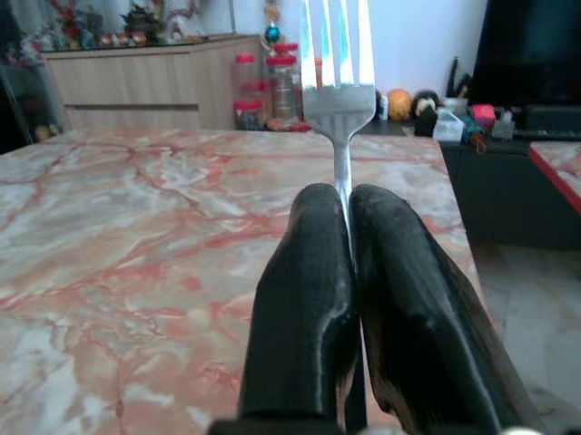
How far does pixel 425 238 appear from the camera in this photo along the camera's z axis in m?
0.071

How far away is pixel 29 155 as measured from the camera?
2.428 feet

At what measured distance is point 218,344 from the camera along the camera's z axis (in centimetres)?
28.2

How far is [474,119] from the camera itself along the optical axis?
3.700ft

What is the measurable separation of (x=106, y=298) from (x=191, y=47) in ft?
2.924

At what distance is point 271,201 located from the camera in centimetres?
49.2

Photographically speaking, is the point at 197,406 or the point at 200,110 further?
the point at 200,110

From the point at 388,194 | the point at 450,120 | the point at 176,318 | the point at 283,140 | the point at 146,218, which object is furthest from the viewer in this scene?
the point at 450,120

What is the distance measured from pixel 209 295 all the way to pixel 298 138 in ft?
1.564

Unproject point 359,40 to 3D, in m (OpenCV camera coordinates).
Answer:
(0.024, -0.059, 0.124)

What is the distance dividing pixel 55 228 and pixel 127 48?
2.724ft

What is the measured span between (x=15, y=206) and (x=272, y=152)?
0.405 meters

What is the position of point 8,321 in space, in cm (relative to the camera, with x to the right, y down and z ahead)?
(-24.3, 9.3, 31.3)

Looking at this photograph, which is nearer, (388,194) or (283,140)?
(388,194)

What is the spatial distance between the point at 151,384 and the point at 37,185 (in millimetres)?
483

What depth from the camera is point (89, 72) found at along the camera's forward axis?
45.61 inches

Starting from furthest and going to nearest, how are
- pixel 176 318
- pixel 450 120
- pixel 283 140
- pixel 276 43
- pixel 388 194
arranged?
pixel 276 43 → pixel 450 120 → pixel 283 140 → pixel 176 318 → pixel 388 194

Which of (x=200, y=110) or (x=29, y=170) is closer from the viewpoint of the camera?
(x=29, y=170)

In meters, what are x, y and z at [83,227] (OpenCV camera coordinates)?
(-0.258, 0.017, 0.452)

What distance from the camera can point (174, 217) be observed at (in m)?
0.465

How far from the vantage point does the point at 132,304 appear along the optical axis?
1.067ft

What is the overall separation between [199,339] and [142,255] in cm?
14.8

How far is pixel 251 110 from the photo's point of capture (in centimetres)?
124.0
